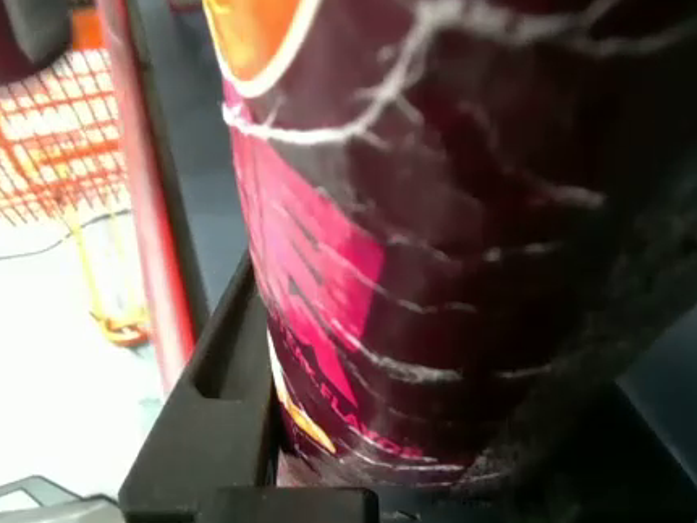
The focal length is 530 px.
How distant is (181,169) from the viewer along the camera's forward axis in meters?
0.26

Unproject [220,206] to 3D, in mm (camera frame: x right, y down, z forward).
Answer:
(-58, -25, 244)

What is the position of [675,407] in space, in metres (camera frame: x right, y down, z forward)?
(0.122, 0.054, 0.200)

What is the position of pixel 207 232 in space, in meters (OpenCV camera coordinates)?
(-0.061, -0.013, 0.236)

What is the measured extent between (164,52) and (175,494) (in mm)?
291

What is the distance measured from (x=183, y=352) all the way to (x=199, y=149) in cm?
10.7

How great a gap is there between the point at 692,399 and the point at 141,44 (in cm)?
32.5

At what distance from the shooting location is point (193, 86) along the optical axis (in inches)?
11.39

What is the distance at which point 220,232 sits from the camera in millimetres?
236

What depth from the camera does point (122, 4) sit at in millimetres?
329

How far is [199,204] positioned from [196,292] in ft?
0.15

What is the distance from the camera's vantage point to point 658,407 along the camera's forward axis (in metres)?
0.20

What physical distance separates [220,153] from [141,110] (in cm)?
5.3

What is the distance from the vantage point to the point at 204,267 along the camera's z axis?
227 mm

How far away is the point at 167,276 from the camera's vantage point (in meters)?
0.23

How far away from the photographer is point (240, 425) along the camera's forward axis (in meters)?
0.08

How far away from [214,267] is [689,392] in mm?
193

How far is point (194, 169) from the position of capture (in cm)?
25.6
